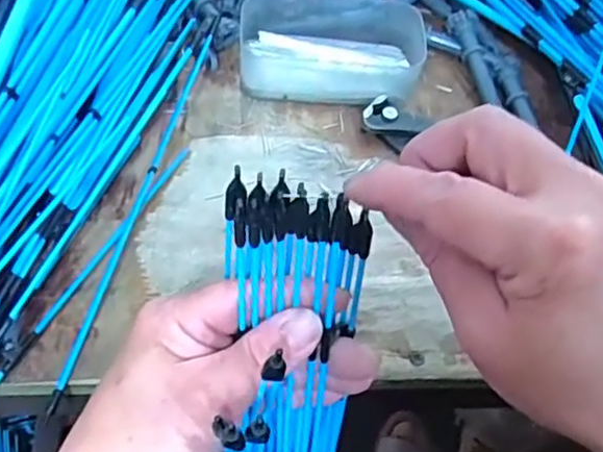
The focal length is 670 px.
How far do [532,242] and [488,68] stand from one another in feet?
1.010

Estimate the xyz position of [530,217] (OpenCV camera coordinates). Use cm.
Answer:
(6.1, -0.2, 18.1)

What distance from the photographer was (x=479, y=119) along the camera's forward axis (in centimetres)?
20.5

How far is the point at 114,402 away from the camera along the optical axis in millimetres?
240

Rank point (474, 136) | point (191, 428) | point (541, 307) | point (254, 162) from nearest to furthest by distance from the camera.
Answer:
1. point (541, 307)
2. point (474, 136)
3. point (191, 428)
4. point (254, 162)

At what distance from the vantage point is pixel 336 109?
43.9 centimetres

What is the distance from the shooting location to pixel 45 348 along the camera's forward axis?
13.21 inches

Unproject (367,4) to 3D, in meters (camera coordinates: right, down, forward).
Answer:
(0.045, -0.153, 0.465)

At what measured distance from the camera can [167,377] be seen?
24.2 cm

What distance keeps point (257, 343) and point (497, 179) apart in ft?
0.347

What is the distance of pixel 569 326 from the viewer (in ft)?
0.596

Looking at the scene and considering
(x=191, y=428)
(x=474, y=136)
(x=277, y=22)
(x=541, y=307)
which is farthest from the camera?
(x=277, y=22)

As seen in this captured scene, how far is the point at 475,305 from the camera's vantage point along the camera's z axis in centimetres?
20.4

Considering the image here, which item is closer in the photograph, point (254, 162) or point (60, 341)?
point (60, 341)

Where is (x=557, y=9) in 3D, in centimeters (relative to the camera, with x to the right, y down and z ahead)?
(16.6, -14.0, 43.8)

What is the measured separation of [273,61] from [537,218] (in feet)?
0.925

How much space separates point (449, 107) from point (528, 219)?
288 millimetres

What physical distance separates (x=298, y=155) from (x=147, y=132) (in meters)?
0.095

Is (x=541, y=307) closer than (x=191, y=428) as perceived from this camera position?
Yes

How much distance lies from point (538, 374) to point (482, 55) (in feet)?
1.045

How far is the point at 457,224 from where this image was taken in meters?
0.193

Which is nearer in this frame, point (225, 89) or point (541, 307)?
point (541, 307)

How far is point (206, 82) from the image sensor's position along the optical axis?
446 millimetres
